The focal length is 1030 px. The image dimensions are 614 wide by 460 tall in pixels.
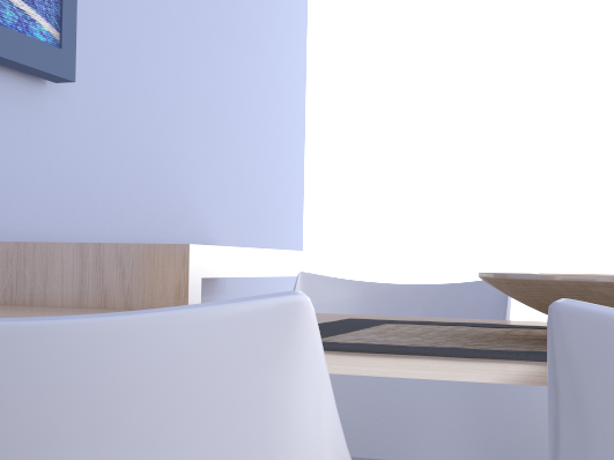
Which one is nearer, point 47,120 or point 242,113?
point 47,120

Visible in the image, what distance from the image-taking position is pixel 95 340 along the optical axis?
1.94 ft

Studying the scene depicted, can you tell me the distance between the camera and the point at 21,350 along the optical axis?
596mm

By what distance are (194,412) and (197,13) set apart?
256 cm

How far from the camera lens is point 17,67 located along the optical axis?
6.72 ft

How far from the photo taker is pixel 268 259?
89.0 inches

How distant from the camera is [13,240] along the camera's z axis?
2108mm

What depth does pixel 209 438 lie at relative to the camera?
603 millimetres

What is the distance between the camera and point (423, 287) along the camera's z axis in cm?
213

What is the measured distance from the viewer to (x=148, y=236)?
8.94 ft

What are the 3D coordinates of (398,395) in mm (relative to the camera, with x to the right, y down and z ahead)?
(73, 134, 828)

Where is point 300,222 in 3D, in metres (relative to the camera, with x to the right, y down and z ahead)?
(-0.03, -0.03, 4.02)

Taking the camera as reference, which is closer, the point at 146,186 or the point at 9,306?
the point at 9,306

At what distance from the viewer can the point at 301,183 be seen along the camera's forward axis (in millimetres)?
4031

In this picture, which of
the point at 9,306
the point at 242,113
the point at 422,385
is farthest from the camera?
the point at 242,113

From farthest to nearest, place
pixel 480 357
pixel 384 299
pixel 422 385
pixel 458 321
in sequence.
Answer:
pixel 384 299
pixel 458 321
pixel 480 357
pixel 422 385

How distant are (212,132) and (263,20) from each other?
629mm

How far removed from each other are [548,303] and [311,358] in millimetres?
610

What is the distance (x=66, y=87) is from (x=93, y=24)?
0.68 feet

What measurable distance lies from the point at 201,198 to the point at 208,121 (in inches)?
9.4

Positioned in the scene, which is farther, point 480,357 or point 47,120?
point 47,120

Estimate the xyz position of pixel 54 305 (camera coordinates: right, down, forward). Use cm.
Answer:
(-48, 14, 192)

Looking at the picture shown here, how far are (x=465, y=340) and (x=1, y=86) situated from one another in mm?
1232
